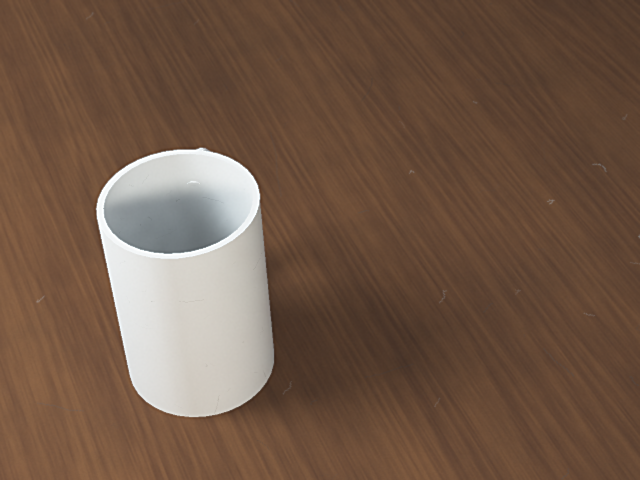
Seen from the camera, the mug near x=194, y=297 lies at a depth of 615mm.
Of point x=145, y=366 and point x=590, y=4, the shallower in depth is point x=145, y=366.
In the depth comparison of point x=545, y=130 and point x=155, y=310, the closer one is point x=155, y=310.
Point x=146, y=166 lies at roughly 649mm from the camera.
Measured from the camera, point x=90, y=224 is 780mm away.
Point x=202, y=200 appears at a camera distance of 670mm.
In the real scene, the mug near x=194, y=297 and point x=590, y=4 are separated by 435mm, point to point.
